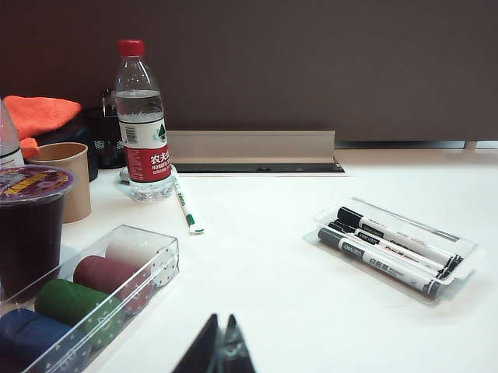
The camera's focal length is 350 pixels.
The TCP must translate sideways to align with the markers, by 0.157 metres right.
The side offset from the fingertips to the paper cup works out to 0.171 metres left.
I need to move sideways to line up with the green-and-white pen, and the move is 0.095 metres left.
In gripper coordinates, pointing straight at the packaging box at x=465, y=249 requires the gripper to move down.
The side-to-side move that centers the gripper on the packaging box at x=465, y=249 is 0.232 metres right.
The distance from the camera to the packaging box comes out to 0.381 metres.
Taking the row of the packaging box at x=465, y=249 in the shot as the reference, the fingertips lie below it.
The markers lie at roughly 0.397 metres from the camera.
